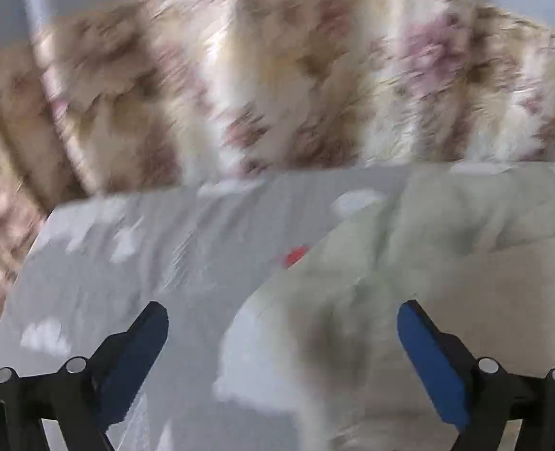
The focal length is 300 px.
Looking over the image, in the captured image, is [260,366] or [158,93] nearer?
[260,366]

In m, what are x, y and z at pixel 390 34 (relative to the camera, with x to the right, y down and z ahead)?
(0.154, -0.260, 0.321)

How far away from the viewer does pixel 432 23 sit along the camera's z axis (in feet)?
0.889

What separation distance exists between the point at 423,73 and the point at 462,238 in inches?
9.63

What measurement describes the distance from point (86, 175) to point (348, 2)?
0.433 metres

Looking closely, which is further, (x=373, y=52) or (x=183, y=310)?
(x=373, y=52)

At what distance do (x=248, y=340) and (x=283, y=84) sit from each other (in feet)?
0.872

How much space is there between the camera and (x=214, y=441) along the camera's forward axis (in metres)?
0.161

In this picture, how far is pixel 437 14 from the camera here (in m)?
0.259

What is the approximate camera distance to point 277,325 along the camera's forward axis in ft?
0.601

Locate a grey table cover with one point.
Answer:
(127, 282)

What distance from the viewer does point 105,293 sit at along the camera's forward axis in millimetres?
251

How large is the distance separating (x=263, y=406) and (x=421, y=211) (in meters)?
0.202

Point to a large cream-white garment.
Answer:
[448, 282]

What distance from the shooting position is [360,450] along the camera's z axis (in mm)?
124

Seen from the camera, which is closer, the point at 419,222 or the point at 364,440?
the point at 364,440

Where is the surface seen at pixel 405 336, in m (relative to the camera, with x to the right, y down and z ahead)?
(0.051, 0.044, 0.104)

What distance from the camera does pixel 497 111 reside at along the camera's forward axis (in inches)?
15.50

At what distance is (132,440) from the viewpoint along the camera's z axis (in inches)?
6.14
